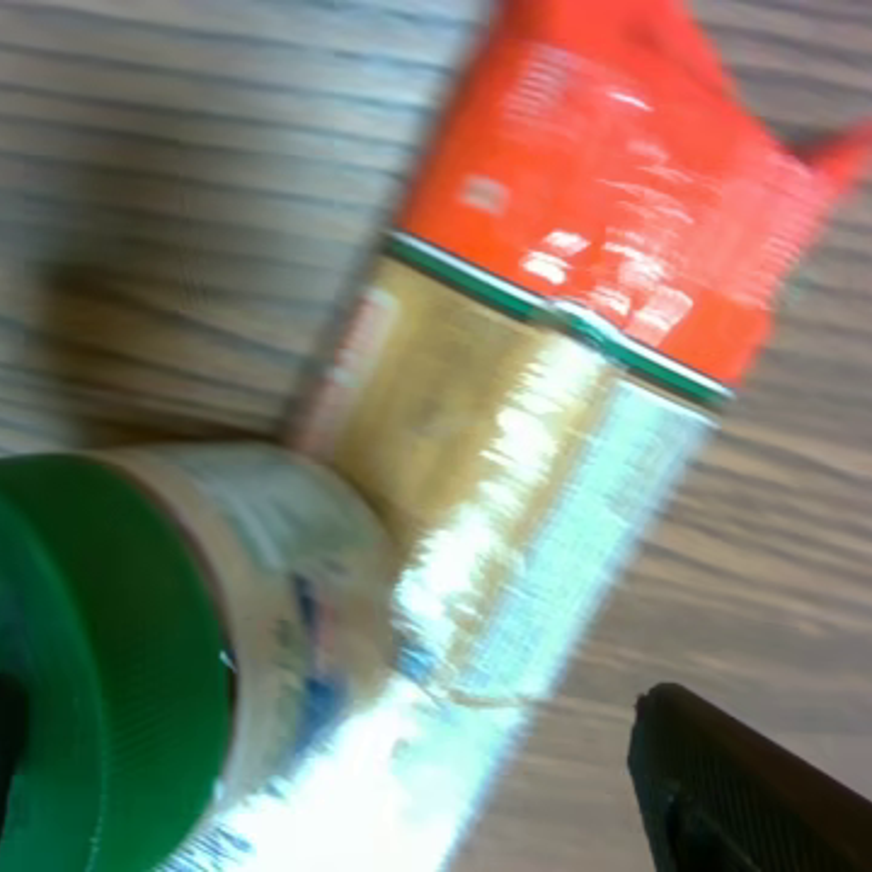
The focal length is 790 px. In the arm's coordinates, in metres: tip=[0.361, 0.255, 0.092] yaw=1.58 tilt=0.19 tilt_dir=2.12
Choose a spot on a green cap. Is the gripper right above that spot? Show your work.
Green cap: at (8, 565)
Where the gripper would land: (287, 549)
Error right in the picture ≈ -0.037 m
Error up in the picture ≈ 0.018 m (as if seen from straight overhead; perspective puts the point's pixel below the landing spot)
Picture right, in the arm's axes = (cos(yaw), sin(yaw)) = (cos(1.58), sin(1.58)) = (-0.009, 1.000)
Picture up, in the arm's axes = (-sin(yaw), cos(yaw)) = (-1.000, -0.009)
Move = error right × picture right + error up × picture up = -0.037 × (-0.009, 1.000) + 0.018 × (-1.000, -0.009) = (-0.018, -0.037) m
New position = tip + move = (0.361, 0.255) + (-0.018, -0.037) = (0.343, 0.218) m
Length of the move = √((-0.018)² + (-0.037)²) = 0.041 m
Lined up (within 0.02 m)? 0.041 ≥ 0.02, so no
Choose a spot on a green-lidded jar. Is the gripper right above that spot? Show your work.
Green-lidded jar: at (158, 580)
Where the gripper would land: (287, 549)
Error right in the picture ≈ -0.020 m
Error up in the picture ≈ 0.012 m (as if seen from straight overhead; perspective puts the point's pixel below the landing spot)
Picture right, in the arm's axes = (cos(yaw), sin(yaw)) = (cos(1.58), sin(1.58)) = (-0.009, 1.000)
Picture up, in the arm's axes = (-sin(yaw), cos(yaw)) = (-1.000, -0.009)
Move = error right × picture right + error up × picture up = -0.020 × (-0.009, 1.000) + 0.012 × (-1.000, -0.009) = (-0.012, -0.020) m
New position = tip + move = (0.361, 0.255) + (-0.012, -0.020) = (0.349, 0.235) m
Length of the move = √((-0.012)² + (-0.020)²) = 0.023 m
Lined up (within 0.02 m)? 0.023 ≥ 0.02, so no
